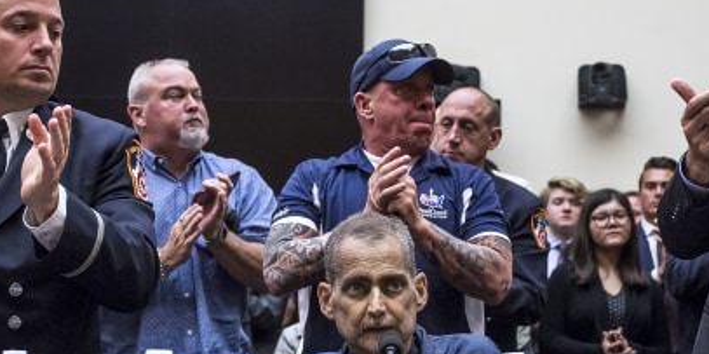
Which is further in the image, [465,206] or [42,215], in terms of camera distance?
[465,206]

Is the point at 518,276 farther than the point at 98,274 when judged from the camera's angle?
Yes

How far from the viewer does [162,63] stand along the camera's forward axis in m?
4.26

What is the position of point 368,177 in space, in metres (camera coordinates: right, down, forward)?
(0.03, 0.00, 3.38)

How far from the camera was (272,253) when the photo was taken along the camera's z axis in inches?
126

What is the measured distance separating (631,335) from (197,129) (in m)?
1.91

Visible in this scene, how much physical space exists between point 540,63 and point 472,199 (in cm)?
445

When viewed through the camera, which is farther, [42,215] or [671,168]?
[671,168]

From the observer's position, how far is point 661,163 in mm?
6068

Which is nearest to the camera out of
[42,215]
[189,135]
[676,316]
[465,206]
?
[42,215]

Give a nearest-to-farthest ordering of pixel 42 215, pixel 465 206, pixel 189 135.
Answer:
pixel 42 215 → pixel 465 206 → pixel 189 135

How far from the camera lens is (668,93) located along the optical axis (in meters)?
7.63

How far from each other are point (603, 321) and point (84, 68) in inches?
145

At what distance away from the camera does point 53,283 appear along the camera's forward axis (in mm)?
2409

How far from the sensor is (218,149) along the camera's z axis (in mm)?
7550

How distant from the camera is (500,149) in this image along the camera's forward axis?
25.3 feet

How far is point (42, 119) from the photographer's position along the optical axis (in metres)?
2.59

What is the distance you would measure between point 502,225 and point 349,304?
869 millimetres

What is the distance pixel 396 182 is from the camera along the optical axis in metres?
3.06

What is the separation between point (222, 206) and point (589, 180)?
4338 millimetres

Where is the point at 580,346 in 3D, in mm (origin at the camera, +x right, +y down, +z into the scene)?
(830, 619, 4980)

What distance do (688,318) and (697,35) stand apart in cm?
330

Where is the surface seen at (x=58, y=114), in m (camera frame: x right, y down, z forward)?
(-0.49, -0.10, 2.31)
